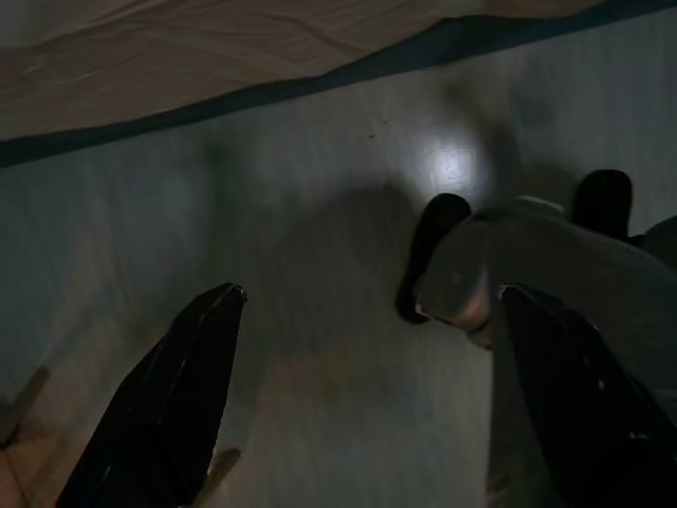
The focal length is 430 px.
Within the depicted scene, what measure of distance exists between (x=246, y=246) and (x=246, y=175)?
10.0 cm

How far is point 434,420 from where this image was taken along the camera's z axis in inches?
25.78

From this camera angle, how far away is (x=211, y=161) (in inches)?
23.36

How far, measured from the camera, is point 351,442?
26.50 inches

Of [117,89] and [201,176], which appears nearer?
[117,89]

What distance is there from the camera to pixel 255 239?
614 mm

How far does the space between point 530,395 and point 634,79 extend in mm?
612

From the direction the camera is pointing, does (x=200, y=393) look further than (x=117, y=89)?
No

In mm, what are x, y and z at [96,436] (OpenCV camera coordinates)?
(-38, 29, 66)

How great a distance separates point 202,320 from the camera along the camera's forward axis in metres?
0.087

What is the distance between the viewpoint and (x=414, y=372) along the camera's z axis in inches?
25.16

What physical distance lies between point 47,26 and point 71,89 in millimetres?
92

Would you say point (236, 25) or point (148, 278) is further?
point (148, 278)

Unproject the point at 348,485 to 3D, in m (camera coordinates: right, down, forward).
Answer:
(0.012, 0.380, 0.693)

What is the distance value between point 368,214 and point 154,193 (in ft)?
0.996

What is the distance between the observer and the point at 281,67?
1.200 ft

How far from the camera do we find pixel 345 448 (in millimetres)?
676

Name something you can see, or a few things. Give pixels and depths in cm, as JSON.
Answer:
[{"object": "floor", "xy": [316, 265], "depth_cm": 61.5}]
